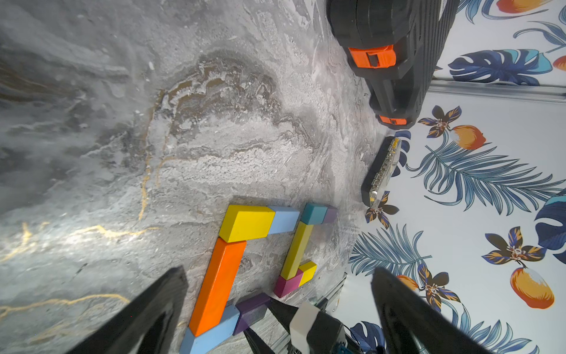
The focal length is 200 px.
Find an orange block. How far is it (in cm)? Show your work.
Pixel: (223, 266)
Edges: (201, 334), (231, 242)
Size in pixels = √((231 − 201)² + (334 − 242)²) = 97 px
Actual size ≈ 9.3 cm
Distance from the camera = focal length × actual size / size in pixels = 200 × 9.3 / 97 = 19.2 cm
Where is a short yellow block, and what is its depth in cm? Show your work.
Pixel: (246, 224)
Edges: (246, 240), (248, 206)
Size in pixels = √((248 − 246)² + (240 − 206)²) = 34 px
Actual size ≈ 3.4 cm
Distance from the camera = focal length × actual size / size in pixels = 200 × 3.4 / 34 = 20.0 cm
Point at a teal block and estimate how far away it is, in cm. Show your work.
Pixel: (315, 210)
Edges: (310, 224), (317, 204)
Size in pixels = √((317 − 310)² + (224 − 204)²) = 21 px
Actual size ≈ 3.3 cm
Distance from the camera = focal length × actual size / size in pixels = 200 × 3.3 / 21 = 31.4 cm
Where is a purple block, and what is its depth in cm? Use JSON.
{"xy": [252, 307], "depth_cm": 25.9}
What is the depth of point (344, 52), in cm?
27.1
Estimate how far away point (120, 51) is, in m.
0.10
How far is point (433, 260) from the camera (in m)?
0.65
